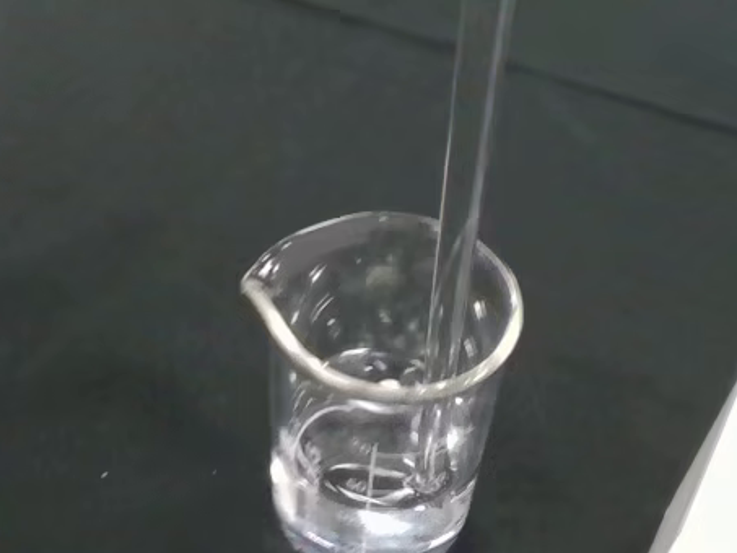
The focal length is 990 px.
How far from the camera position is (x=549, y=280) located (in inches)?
16.32

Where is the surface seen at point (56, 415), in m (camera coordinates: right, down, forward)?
(-0.110, 0.049, 0.349)

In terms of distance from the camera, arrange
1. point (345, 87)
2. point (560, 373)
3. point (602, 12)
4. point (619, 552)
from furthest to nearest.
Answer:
point (602, 12)
point (345, 87)
point (560, 373)
point (619, 552)

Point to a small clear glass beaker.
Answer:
[383,397]

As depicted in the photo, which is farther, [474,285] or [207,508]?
[207,508]

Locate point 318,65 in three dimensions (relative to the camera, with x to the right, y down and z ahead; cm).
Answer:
(-2.6, -10.9, 51.8)

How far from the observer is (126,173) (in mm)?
447

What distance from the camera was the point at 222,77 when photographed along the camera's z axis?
1.654 ft

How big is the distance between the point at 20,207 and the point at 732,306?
0.30 m

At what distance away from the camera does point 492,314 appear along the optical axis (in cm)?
27.2

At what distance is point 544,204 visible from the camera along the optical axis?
44.9 cm

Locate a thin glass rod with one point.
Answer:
[464,191]

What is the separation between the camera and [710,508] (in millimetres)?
241

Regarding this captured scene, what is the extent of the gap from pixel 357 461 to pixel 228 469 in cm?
8.2

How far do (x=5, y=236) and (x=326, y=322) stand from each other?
0.18m

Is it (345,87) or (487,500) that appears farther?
(345,87)

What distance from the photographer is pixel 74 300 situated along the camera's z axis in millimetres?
389

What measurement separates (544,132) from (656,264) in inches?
3.82

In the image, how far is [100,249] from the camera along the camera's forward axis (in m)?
0.41
